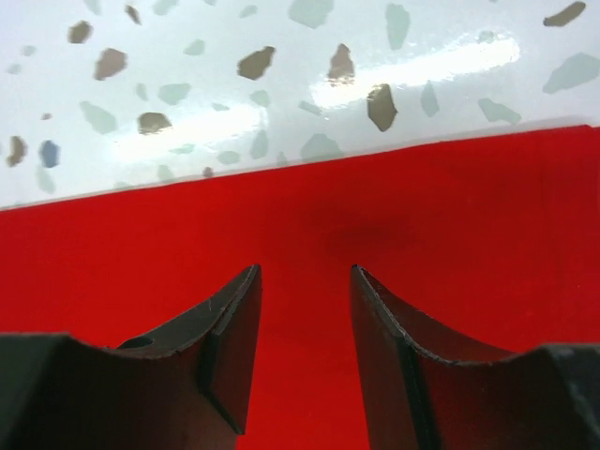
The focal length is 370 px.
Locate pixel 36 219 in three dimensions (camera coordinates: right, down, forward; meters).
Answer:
(-0.160, -0.006, 0.214)

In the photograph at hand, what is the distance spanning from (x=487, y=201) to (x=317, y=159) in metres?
0.08

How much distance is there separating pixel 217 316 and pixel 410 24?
0.14 metres

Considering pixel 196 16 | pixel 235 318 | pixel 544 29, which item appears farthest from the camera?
pixel 196 16

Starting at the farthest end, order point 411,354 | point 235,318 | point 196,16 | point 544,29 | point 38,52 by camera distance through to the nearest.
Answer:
point 38,52, point 196,16, point 544,29, point 235,318, point 411,354

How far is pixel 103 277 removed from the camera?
0.710ft

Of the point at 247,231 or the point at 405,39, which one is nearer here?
the point at 405,39

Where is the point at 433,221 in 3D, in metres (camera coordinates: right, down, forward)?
(0.058, -0.004, 0.168)

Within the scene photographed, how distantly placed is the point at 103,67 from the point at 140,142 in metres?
0.04

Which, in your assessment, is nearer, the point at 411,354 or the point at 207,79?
the point at 411,354

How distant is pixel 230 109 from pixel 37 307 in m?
0.18

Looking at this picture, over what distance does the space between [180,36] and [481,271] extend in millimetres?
178

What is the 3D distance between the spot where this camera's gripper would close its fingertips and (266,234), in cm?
4.5

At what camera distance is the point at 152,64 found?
0.582 feet

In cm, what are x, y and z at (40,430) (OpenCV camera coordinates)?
(-2.4, 1.8, 3.2)

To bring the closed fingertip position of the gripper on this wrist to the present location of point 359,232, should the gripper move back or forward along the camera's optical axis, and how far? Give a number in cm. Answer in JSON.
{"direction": "forward", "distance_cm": 2.8}

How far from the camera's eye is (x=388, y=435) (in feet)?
0.26

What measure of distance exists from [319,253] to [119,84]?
5.18 inches

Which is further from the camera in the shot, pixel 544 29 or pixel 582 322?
pixel 582 322

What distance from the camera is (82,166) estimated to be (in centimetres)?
20.2

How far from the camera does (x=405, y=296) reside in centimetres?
18.2

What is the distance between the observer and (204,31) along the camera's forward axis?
0.551ft

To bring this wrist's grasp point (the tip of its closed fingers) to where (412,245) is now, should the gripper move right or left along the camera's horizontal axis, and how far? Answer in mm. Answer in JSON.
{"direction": "right", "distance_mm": 51}

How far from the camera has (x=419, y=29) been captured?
0.495 feet

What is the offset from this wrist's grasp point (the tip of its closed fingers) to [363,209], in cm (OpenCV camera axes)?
(2.8, -2.8, 2.4)

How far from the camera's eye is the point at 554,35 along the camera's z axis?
14.2 cm

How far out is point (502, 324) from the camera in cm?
17.6
